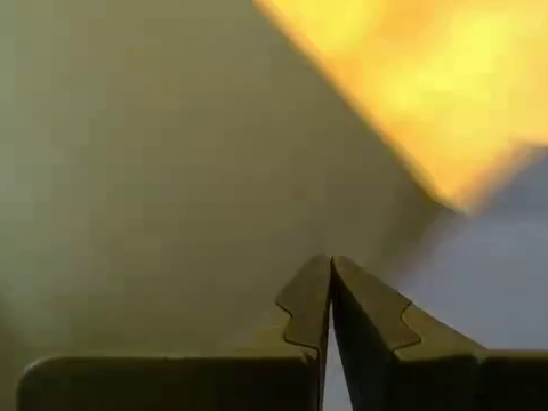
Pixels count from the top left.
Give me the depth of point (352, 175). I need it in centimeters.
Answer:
about 14.7 cm
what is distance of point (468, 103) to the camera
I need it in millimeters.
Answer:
about 138 mm
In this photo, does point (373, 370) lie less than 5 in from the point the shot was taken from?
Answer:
yes
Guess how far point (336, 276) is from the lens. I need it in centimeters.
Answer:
about 8.9 cm
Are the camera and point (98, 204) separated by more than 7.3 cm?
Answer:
yes
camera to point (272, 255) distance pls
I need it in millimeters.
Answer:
about 154 mm
